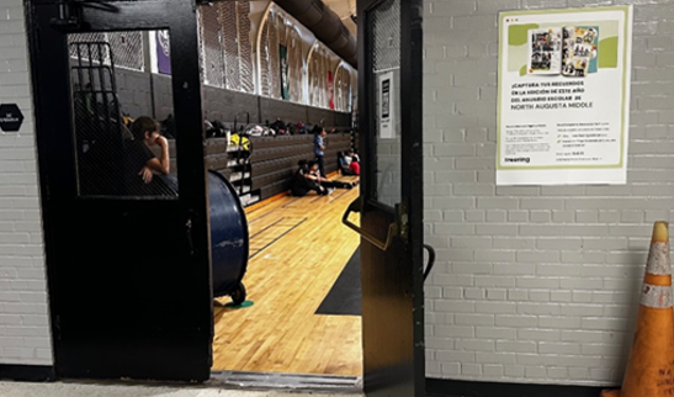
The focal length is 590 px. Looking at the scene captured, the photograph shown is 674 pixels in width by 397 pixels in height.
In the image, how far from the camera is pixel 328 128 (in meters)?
18.3

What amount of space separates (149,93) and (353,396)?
2532 millimetres

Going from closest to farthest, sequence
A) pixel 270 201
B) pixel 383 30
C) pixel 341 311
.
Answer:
pixel 383 30
pixel 341 311
pixel 270 201

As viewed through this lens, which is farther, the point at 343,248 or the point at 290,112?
the point at 290,112

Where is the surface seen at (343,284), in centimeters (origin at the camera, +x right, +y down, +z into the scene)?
(6, 81, 556)

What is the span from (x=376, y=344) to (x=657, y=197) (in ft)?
5.04

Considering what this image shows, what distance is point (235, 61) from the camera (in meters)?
10.1

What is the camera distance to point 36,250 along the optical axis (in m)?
3.31

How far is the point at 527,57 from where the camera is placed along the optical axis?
2.92 m

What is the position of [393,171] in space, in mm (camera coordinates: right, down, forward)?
(242, -113, 2560)

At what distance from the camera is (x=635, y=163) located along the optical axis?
293 cm

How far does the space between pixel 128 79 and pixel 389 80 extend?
1.78m

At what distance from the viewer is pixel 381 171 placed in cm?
278

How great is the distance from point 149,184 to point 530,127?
203cm

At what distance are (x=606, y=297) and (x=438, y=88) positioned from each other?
53.3 inches

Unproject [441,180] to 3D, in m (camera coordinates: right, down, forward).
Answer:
(0.53, -0.09, 3.05)

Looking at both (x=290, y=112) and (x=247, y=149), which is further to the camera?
(x=290, y=112)

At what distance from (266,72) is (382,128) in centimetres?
975

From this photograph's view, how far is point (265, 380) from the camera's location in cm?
338

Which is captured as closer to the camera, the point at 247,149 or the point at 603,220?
the point at 603,220

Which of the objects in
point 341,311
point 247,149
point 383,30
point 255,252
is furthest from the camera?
point 247,149

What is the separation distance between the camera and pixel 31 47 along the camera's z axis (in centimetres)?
317

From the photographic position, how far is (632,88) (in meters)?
2.89
